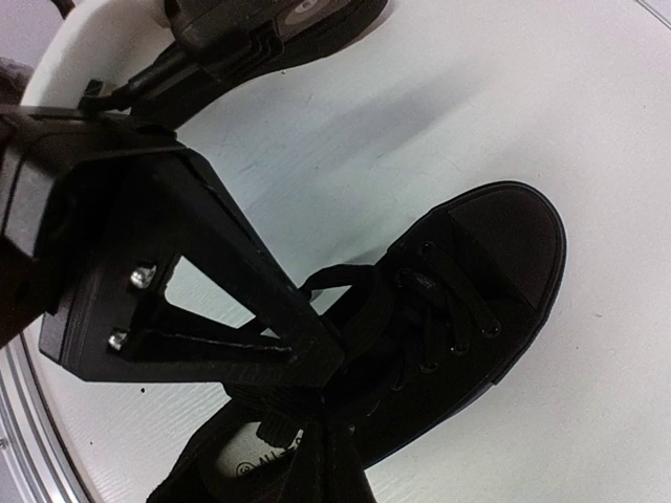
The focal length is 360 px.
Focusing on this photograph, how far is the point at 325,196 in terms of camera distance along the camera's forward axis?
0.224 metres

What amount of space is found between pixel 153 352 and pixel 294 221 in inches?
5.62

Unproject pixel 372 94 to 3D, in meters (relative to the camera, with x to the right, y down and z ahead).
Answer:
(0.032, -0.111, 0.237)

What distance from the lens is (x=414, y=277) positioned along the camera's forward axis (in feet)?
0.504

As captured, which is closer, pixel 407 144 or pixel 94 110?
pixel 94 110

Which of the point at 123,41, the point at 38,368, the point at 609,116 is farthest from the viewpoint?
the point at 38,368

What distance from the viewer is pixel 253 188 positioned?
0.235 meters

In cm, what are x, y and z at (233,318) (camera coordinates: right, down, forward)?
(-5.8, 4.0, 21.4)

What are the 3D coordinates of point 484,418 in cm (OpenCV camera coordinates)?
(8.7, 9.3, 17.3)

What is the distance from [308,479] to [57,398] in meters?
0.285

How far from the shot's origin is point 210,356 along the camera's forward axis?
97 mm

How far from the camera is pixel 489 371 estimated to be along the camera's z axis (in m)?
0.151

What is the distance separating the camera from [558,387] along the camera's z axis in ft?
0.553

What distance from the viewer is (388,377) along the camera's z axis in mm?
139

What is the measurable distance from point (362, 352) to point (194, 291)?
0.132 metres

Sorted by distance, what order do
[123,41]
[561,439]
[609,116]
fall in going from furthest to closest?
[609,116] → [561,439] → [123,41]

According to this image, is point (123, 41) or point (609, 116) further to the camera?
point (609, 116)

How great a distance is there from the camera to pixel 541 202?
15.4 cm

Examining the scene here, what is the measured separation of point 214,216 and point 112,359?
0.158 ft

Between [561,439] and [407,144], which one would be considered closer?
[561,439]

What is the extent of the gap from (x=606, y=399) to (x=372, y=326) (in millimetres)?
162

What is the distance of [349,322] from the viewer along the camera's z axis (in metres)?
0.145

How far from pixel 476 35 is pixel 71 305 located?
12.18 inches
